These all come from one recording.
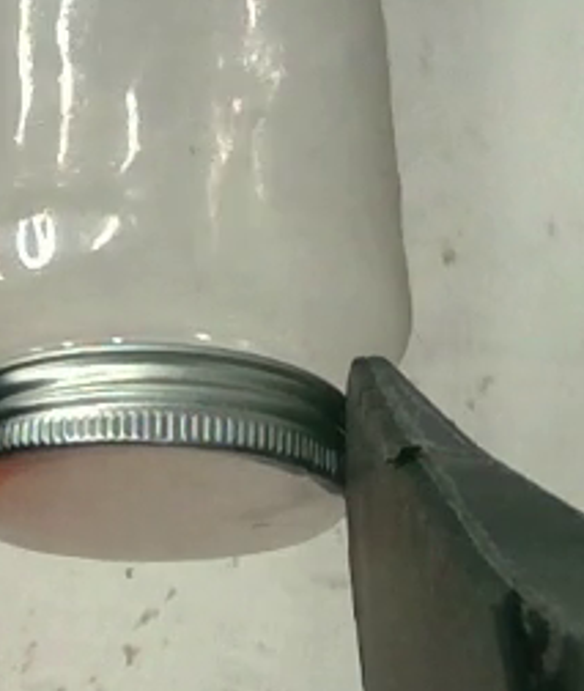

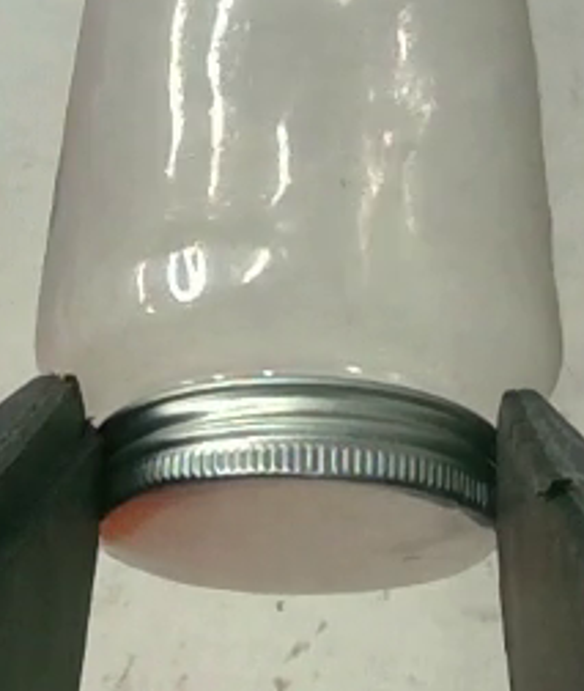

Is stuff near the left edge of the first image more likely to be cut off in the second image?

No

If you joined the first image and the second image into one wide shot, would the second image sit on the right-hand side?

No

